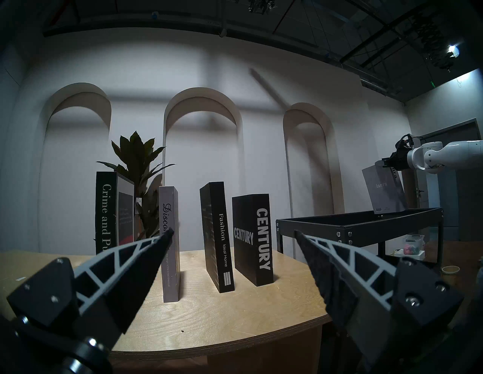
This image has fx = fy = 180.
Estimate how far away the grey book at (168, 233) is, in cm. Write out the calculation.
Physical size ≈ 23.8 cm
Opposite edges: (167, 186), (171, 301)
Apparent size = √((171 − 167)² + (301 − 186)²) = 115 px
Depth = focal length × physical size / apparent size = 180 × 23.8 / 115 = 37.3 cm
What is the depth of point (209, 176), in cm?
194.2
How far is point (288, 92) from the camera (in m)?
2.168
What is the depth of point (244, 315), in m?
0.303
